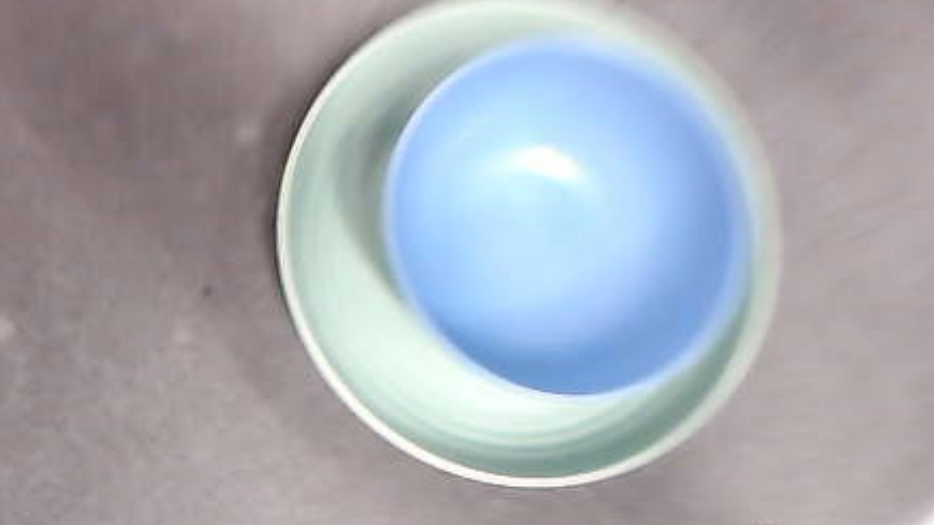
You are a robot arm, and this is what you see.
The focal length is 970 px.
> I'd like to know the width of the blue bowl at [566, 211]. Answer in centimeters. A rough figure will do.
14
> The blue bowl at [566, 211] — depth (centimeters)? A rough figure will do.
41
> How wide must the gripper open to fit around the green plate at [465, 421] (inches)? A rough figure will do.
8
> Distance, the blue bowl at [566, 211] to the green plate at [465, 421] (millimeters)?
98
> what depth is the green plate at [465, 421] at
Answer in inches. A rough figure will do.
15
